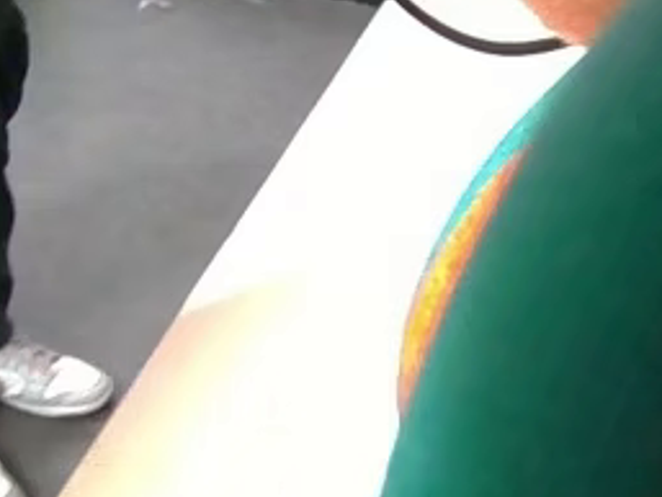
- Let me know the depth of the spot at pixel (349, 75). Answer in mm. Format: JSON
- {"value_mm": 499}
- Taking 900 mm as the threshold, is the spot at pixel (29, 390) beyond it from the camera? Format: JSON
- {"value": true}
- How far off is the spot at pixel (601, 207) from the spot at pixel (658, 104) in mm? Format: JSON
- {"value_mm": 6}
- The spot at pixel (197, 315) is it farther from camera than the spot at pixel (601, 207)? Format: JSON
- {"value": true}
